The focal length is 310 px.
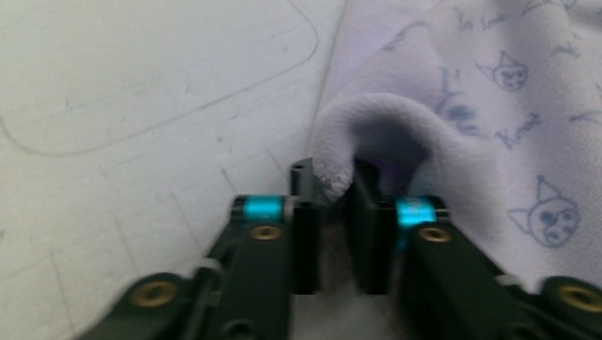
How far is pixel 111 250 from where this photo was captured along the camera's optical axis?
0.328 ft

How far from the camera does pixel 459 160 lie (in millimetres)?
85

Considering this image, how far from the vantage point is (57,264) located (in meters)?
0.096

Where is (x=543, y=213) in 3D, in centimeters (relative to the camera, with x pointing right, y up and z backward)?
(8.7, -1.6, -10.9)

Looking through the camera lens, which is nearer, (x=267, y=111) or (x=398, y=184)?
(x=398, y=184)

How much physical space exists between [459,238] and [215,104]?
10.7 cm

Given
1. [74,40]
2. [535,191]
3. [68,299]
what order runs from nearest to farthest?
[68,299] < [535,191] < [74,40]

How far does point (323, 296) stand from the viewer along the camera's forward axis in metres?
0.100

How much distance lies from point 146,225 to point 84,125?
0.173 feet

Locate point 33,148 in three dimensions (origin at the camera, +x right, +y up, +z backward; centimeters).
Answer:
(-10.1, 0.8, -11.5)

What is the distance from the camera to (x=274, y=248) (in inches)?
2.55

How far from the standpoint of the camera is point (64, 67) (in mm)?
136

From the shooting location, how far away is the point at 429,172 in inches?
3.49

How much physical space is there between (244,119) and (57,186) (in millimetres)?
72

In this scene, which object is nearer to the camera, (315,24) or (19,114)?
(19,114)

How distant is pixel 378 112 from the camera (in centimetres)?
8.8

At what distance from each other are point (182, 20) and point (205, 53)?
0.091ft
